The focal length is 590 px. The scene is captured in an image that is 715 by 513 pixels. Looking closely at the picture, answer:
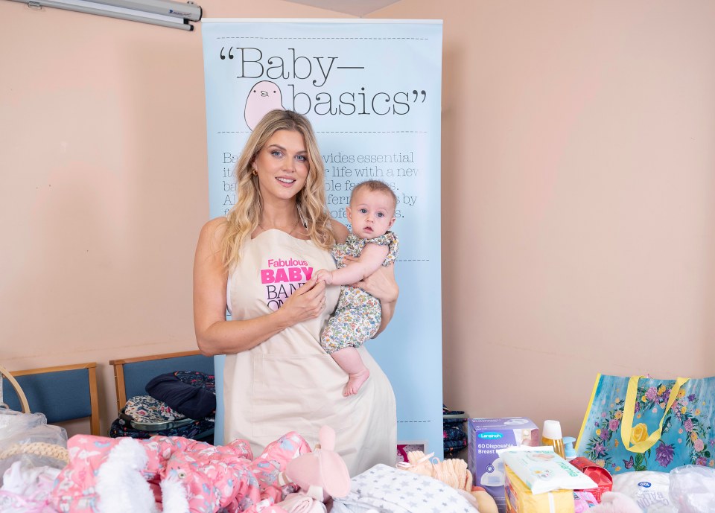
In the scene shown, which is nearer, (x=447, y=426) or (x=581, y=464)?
(x=581, y=464)

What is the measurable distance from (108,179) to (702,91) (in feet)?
9.26

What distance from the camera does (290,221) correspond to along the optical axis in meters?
1.96

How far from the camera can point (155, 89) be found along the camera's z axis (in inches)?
132

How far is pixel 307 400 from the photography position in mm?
1800

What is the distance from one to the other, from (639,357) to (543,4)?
1.65 metres

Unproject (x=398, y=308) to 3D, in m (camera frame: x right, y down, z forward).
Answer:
(0.18, 0.23, 2.65)

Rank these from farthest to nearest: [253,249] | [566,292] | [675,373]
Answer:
[566,292], [675,373], [253,249]

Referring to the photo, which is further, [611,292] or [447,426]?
[447,426]

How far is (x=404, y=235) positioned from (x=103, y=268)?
67.2 inches

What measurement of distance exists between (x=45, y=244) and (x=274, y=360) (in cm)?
189

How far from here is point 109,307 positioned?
128 inches

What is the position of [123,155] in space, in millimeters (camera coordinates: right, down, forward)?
(-1288, -553, 3266)

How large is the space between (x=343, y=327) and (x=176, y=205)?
78.1 inches

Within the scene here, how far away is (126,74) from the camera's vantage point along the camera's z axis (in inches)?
128

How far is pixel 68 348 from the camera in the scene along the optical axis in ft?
10.3

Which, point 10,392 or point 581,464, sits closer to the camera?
point 581,464

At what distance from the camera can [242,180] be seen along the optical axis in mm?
1912

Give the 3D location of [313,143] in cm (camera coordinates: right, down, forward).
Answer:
(-14, -36, 191)

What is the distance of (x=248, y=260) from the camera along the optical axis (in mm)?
1809

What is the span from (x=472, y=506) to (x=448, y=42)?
2.81 metres

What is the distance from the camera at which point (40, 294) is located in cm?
305

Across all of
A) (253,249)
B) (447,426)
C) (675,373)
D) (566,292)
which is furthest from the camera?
(447,426)
